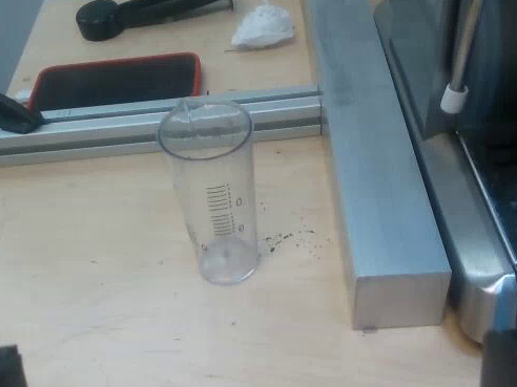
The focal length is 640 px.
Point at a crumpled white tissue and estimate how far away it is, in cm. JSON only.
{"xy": [263, 24], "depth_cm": 58.0}
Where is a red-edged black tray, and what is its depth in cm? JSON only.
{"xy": [112, 80], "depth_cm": 55.4}
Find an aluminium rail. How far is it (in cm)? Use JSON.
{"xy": [98, 129], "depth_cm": 49.2}
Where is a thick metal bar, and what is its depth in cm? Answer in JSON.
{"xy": [376, 150], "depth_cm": 40.8}
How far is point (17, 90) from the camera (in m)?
0.584
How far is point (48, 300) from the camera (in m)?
0.418
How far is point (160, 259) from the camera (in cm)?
43.1
